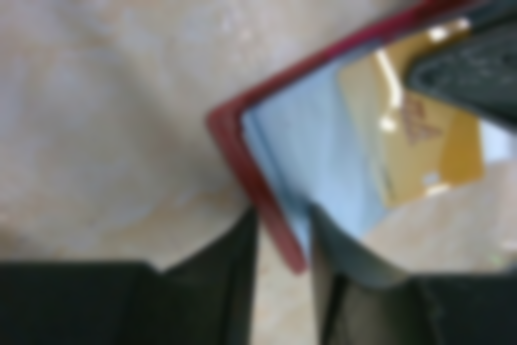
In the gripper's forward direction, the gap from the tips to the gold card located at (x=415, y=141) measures 2.8 centimetres.
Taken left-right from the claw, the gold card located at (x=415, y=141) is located 6.3 centimetres to the right.
